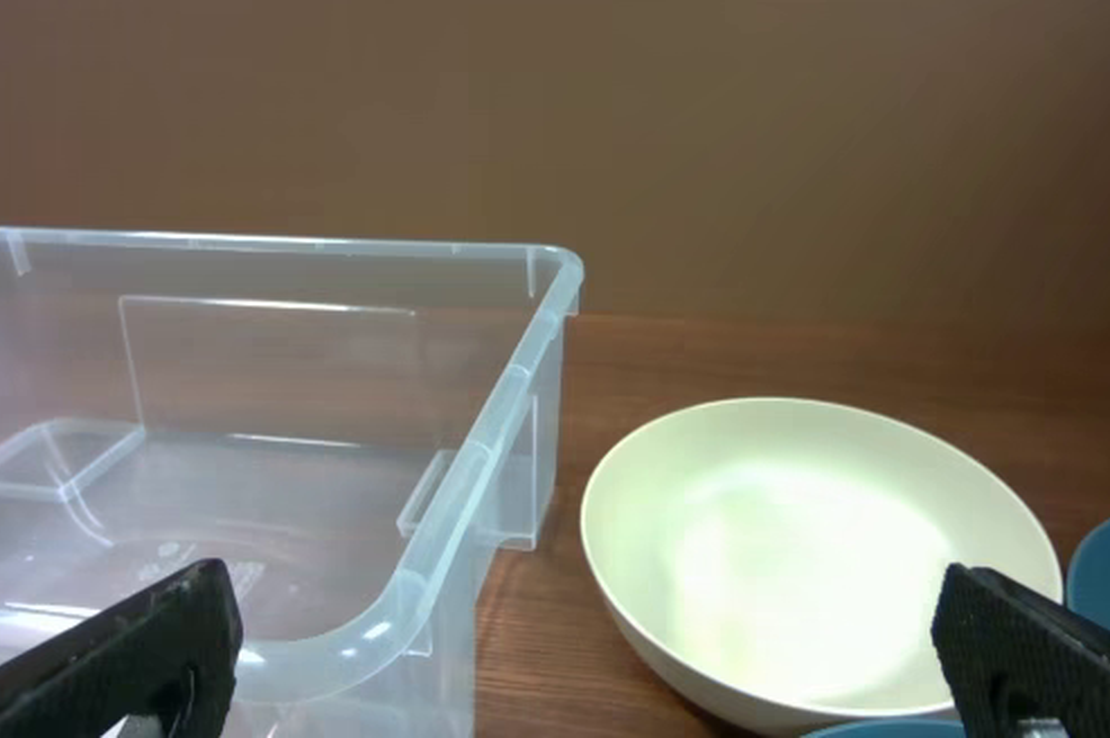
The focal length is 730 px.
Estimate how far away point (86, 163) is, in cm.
64.9
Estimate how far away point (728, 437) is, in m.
0.417
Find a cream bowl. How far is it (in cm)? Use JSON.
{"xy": [784, 514], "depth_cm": 39.4}
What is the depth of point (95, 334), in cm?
45.2
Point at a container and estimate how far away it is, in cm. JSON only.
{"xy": [255, 401], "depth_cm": 45.3}
